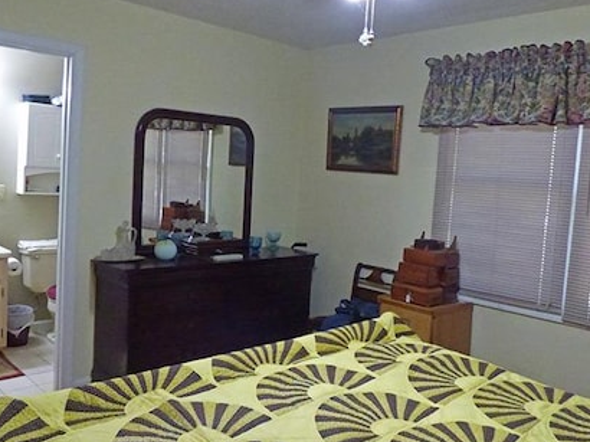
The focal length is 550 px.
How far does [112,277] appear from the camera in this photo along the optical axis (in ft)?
10.2

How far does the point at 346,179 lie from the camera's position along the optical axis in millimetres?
4037

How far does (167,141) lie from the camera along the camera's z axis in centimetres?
355

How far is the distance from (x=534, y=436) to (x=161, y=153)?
8.75 ft

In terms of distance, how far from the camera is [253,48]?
154 inches

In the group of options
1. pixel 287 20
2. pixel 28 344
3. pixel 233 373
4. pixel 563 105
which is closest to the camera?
pixel 233 373

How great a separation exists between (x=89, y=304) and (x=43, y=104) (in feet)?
6.09

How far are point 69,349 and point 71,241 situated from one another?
2.05ft

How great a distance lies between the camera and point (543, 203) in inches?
121

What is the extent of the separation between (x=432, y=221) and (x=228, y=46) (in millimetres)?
1798

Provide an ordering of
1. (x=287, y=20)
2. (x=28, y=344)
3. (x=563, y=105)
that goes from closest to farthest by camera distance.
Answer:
(x=563, y=105)
(x=287, y=20)
(x=28, y=344)

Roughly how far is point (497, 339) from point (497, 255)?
490mm

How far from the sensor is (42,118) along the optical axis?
13.9 ft

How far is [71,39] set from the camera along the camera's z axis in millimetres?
3036

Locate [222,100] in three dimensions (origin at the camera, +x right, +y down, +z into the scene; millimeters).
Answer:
(-499, -831, 3783)

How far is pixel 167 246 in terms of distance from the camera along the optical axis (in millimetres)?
3360

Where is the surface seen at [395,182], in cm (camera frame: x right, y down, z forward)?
(68, -26, 375)

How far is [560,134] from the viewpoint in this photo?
9.78 feet

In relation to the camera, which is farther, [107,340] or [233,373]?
[107,340]

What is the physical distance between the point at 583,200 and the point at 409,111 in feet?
4.00

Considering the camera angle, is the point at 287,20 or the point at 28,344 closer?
the point at 287,20

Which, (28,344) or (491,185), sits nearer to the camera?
(491,185)

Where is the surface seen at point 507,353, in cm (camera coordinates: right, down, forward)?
(123, 77, 323)
